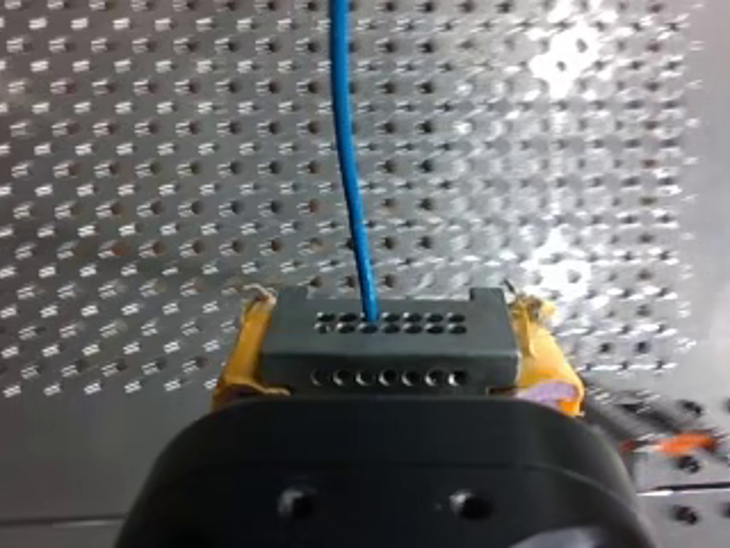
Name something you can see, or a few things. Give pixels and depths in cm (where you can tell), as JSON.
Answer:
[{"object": "perforated table", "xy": [78, 229], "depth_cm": 37.0}, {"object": "dark grey connector", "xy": [386, 343]}, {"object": "blue cable", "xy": [350, 147]}]

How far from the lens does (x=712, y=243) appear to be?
0.381m

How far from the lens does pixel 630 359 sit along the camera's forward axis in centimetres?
38.4

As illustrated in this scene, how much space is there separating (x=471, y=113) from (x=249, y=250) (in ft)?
0.459

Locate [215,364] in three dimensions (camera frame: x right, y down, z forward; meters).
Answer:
(-0.081, 0.049, 0.377)

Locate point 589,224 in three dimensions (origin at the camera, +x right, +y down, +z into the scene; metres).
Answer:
(0.125, -0.027, 0.378)

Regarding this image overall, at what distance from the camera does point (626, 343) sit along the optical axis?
383 millimetres

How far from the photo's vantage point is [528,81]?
369 mm

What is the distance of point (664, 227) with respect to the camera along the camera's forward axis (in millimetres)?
379

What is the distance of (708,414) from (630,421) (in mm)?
46

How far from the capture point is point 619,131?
37.3 centimetres

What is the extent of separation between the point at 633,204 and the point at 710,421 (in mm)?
134

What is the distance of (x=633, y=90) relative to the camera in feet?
1.218

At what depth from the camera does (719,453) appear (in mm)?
388

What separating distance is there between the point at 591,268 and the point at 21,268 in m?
0.308
